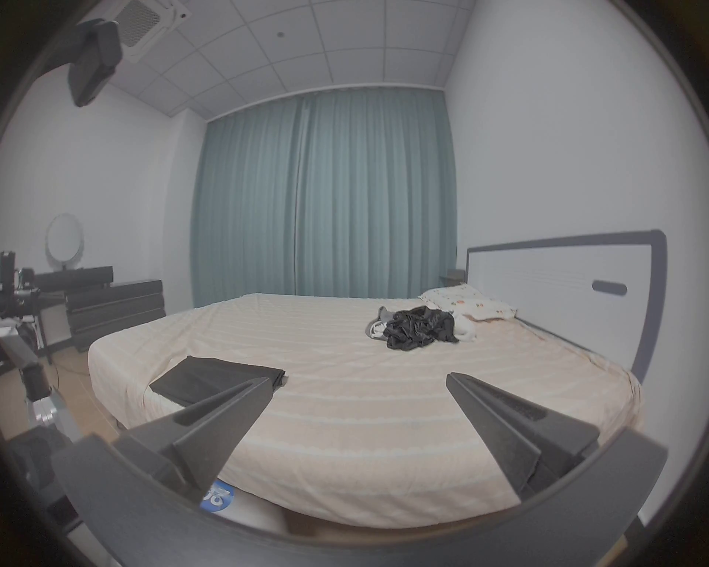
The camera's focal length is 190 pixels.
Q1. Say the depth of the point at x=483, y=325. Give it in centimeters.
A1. Approximately 85.7cm.

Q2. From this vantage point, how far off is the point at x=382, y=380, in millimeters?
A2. Roughly 483mm from the viewpoint.

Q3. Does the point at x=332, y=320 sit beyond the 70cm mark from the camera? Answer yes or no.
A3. Yes

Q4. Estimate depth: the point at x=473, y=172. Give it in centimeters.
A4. Depth: 135.0cm.

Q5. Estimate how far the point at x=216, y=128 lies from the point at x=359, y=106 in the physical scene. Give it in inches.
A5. Just about 82.6in.

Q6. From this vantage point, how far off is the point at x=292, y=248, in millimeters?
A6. 2004mm from the camera.

